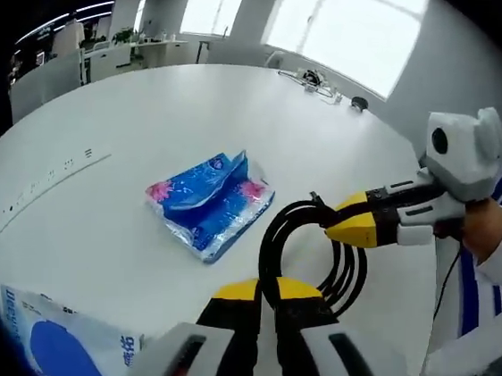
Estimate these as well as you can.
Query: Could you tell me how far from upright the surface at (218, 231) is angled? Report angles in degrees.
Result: 87°
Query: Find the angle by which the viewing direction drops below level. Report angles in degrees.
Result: 43°
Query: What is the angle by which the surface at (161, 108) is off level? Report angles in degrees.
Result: 0°
